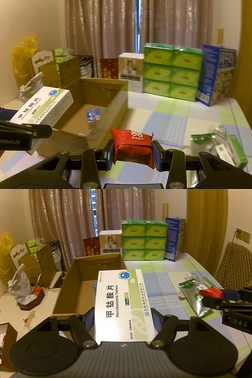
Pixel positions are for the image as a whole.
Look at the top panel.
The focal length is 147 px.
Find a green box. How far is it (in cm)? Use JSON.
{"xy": [237, 149], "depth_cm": 31.5}
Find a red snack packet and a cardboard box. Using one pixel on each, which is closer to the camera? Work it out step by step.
Red snack packet: at (133, 145), depth ≈ 12.3 cm
Cardboard box: at (102, 100), depth ≈ 60.3 cm
Compare the depths: 12.3 < 60.3
Answer: red snack packet
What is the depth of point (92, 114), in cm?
50.7
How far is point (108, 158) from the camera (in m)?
0.097
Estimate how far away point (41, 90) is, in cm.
21.6
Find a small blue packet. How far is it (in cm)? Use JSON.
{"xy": [94, 115], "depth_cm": 50.4}
